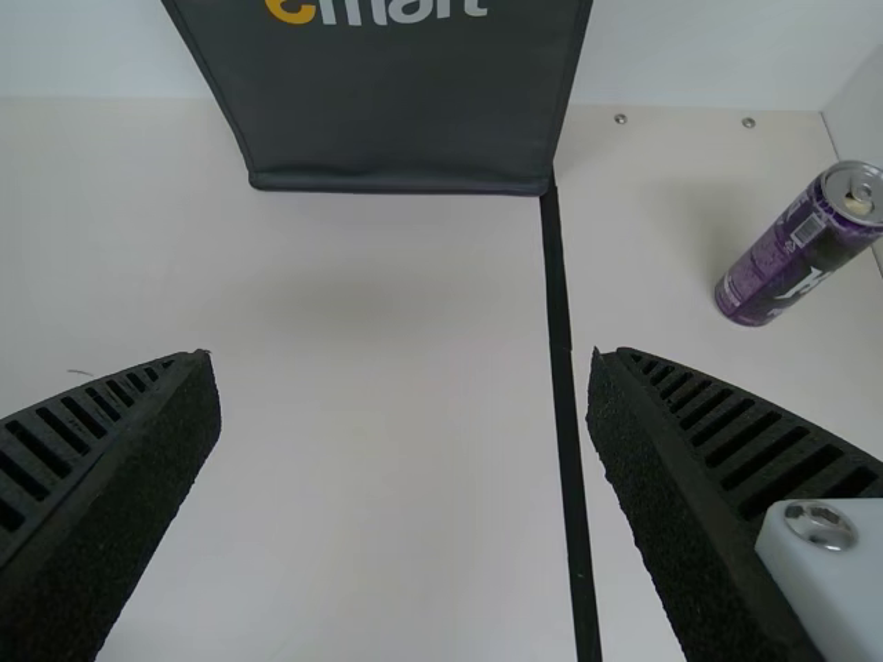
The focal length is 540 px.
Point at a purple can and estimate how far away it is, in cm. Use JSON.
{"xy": [835, 219], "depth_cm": 35.3}
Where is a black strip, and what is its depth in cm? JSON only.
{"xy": [553, 248], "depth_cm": 51.6}
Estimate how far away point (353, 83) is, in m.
0.42
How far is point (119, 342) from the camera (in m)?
0.47
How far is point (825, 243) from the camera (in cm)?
36.8
